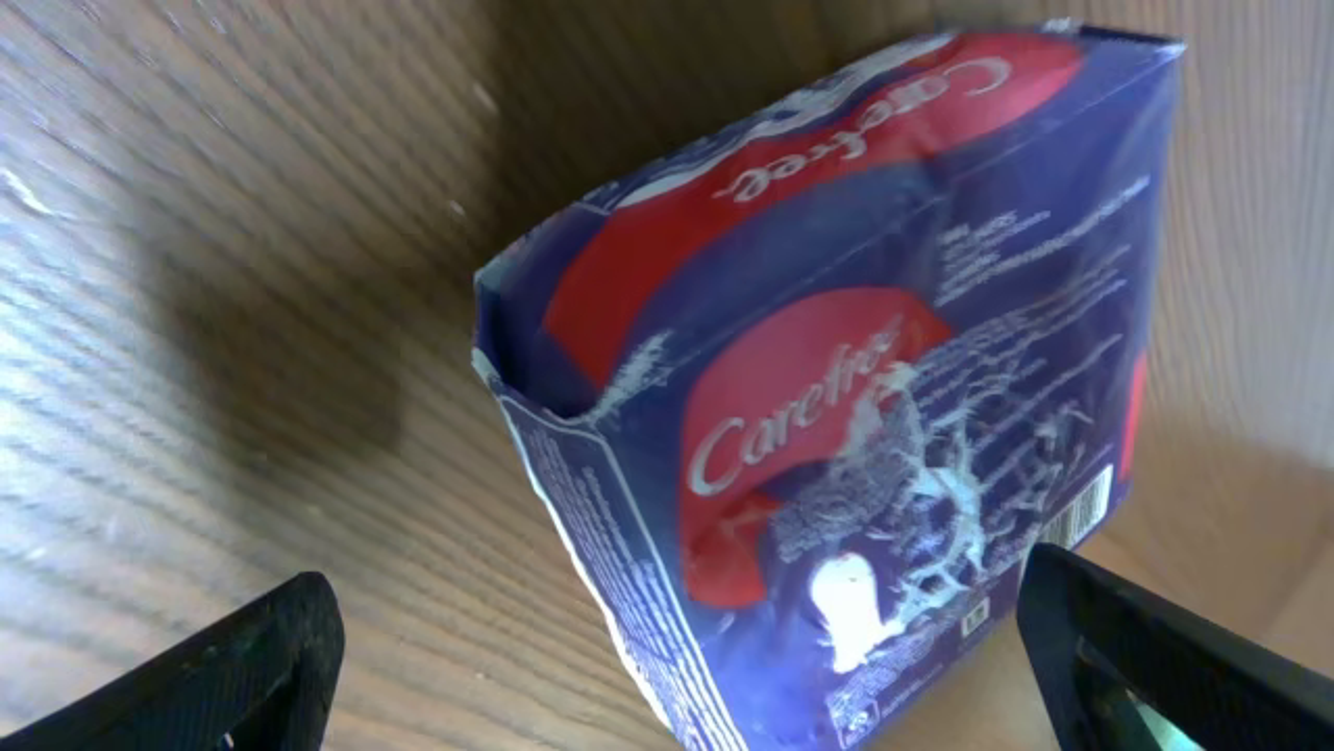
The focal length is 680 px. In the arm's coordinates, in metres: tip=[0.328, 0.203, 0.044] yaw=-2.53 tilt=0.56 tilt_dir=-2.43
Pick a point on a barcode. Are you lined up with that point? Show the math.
Barcode: at (1080, 514)
Going straight down, the gripper lands at: (659, 621)
Gap right in the image ≈ 0.099 m
Gap up in the image ≈ -0.012 m, after correcting for the viewing angle (in raw pixels, the point is above the landing spot)
Image right, in the arm's axes = (cos(yaw), sin(yaw)) = (cos(-2.53), sin(-2.53)) = (-0.819, -0.574)
Image up, in the arm's axes = (-sin(yaw), cos(yaw)) = (0.574, -0.819)
Move = gap right × image right + gap up × image up = 0.099 × (-0.819, -0.574) + (-0.012) × (0.574, -0.819) = (-0.088, -0.047) m
Goal = tip + move = (0.328, 0.203) + (-0.088, -0.047) = (0.240, 0.156) m
Distance to move = √((-0.088)² + (-0.047)²) = 0.100 m
Lined up (within 0.02 m)? 0.100 ≥ 0.02, so no
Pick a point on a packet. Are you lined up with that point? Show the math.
Packet: at (813, 334)
Going straight down, the gripper lands at: (659, 621)
Gap right in the image ≈ 0.018 m
Gap up in the image ≈ 0.041 m
Image right, in the arm's axes = (cos(yaw), sin(yaw)) = (cos(-2.53), sin(-2.53)) = (-0.819, -0.574)
Image up, in the arm's axes = (-sin(yaw), cos(yaw)) = (0.574, -0.819)
Move = gap right × image right + gap up × image up = 0.018 × (-0.819, -0.574) + 0.041 × (0.574, -0.819) = (0.009, -0.044) m
Goal = tip + move = (0.328, 0.203) + (0.009, -0.044) = (0.337, 0.159) m
Distance to move = √(0.009² + (-0.044)²) = 0.045 m
Lined up (within 0.02 m)? 0.045 ≥ 0.02, so no
